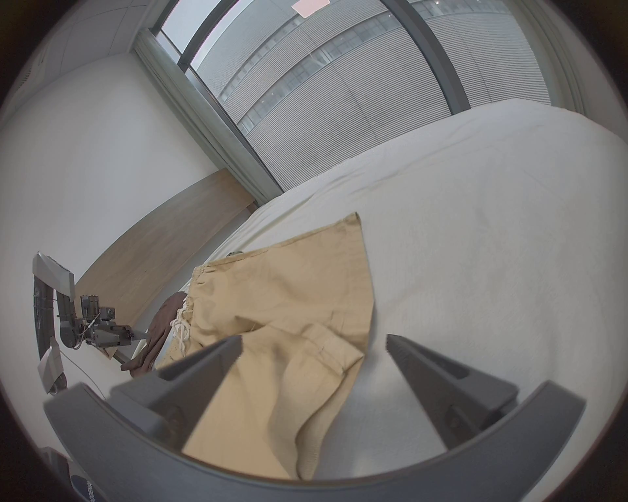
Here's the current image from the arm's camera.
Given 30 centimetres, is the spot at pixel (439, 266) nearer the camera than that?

yes

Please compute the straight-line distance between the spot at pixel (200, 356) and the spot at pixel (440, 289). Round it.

Roughly 16 centimetres.

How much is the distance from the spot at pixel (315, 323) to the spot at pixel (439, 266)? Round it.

Straight line: 12 centimetres.

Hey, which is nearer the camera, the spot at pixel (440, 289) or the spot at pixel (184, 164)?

the spot at pixel (440, 289)

